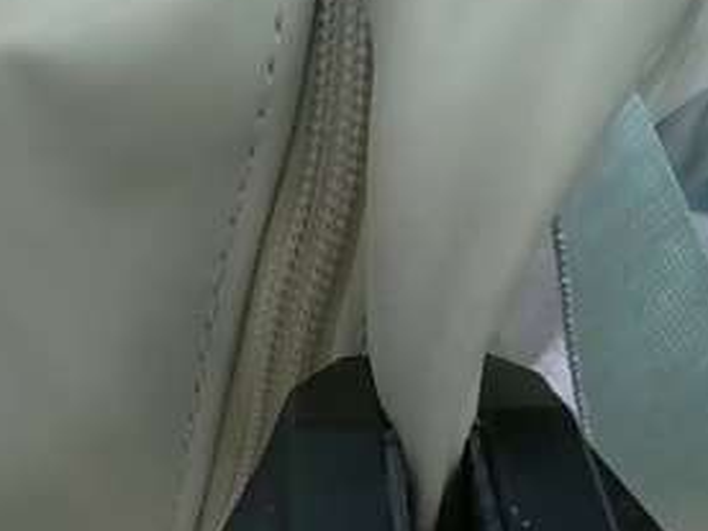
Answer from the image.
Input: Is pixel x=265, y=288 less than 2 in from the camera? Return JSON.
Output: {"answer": false}
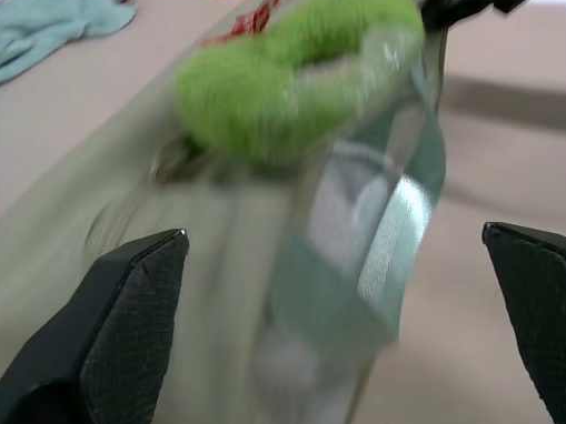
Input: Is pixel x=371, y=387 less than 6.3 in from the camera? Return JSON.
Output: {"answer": false}
